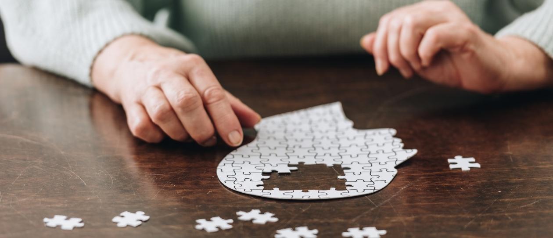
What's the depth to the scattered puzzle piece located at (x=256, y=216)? 0.606 meters
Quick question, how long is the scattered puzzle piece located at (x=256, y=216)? 0.030 meters
